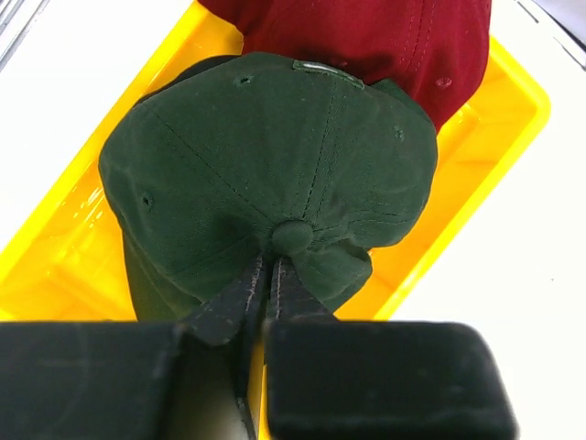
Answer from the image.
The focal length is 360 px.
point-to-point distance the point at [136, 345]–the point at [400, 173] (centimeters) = 13.2
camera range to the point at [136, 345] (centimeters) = 3.3
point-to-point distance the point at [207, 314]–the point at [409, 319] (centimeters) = 30.4
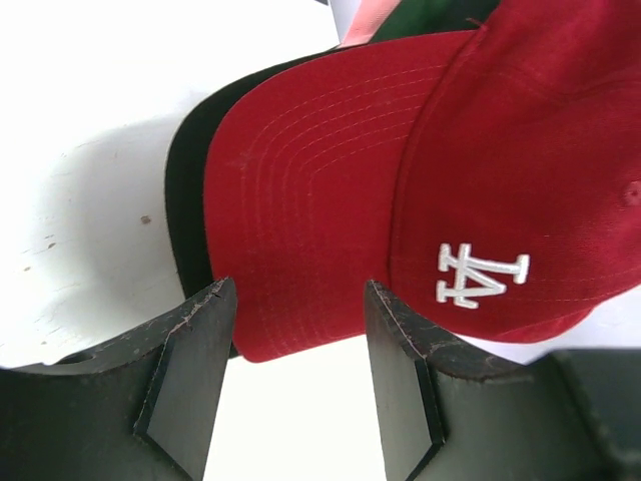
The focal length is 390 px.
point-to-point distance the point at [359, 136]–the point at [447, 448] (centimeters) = 13.0
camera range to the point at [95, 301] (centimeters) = 20.3
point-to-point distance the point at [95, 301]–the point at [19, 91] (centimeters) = 10.6
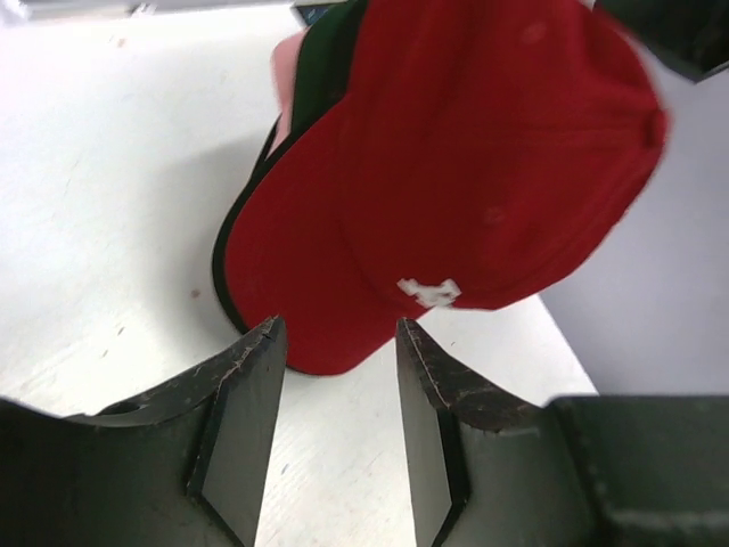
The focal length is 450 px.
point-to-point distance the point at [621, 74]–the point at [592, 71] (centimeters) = 1.7
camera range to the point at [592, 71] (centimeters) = 17.3
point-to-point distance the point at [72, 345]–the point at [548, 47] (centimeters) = 29.1
